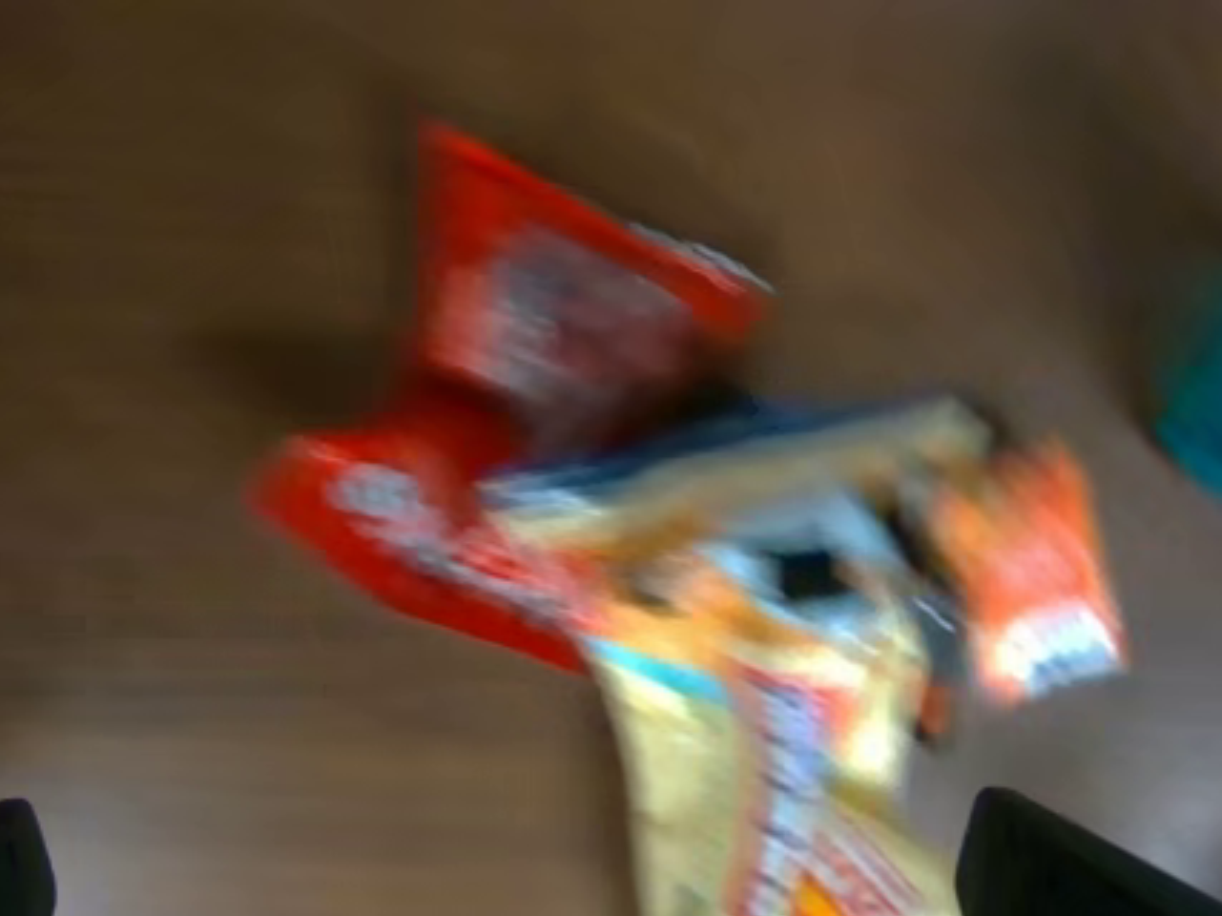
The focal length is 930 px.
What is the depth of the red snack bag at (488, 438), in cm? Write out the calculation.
Physical size ≈ 14.2 cm
Endpoints: (406, 610), (598, 210)
Apparent size = √((598 − 406)² + (610 − 210)²) = 444 px
Depth = focal length × physical size / apparent size = 930 × 14.2 / 444 = 29.7 cm
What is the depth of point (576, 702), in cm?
34.5
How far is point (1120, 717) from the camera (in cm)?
34.0
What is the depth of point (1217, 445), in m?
0.316
